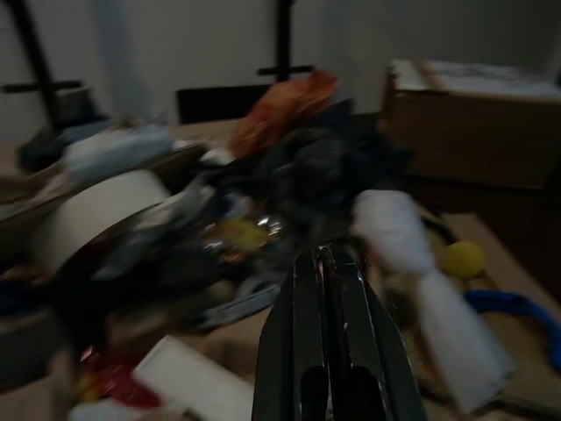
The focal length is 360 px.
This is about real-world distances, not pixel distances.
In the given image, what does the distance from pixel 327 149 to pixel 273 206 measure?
5.6 centimetres

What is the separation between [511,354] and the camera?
22.5 cm

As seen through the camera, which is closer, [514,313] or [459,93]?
[514,313]

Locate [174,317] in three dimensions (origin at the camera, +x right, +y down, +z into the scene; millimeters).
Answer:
(-62, 61, 201)

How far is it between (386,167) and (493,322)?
13.2 centimetres

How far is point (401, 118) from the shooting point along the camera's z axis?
0.437 m

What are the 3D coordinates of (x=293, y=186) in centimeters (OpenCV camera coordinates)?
(0.7, -1.7, 25.4)

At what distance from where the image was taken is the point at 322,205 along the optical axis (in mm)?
253

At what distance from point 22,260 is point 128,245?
0.191 ft

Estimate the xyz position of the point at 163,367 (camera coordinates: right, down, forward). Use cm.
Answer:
(-6.1, 8.1, 18.1)

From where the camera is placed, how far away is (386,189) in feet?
0.829

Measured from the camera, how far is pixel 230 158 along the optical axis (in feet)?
0.983

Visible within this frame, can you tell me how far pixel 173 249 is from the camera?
20.4cm

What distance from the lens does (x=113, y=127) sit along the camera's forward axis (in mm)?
227

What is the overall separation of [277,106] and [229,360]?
188 millimetres

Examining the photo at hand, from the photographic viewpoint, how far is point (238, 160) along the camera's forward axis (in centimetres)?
27.7

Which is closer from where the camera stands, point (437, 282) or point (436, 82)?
point (437, 282)

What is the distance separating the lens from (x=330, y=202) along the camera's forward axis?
251mm

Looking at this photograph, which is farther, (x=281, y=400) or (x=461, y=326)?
(x=461, y=326)

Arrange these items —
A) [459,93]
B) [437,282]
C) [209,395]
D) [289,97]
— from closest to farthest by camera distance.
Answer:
[209,395], [437,282], [289,97], [459,93]

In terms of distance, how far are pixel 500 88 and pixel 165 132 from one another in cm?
40.9

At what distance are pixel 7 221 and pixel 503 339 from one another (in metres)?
0.297

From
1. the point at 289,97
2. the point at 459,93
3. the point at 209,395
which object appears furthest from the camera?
the point at 459,93
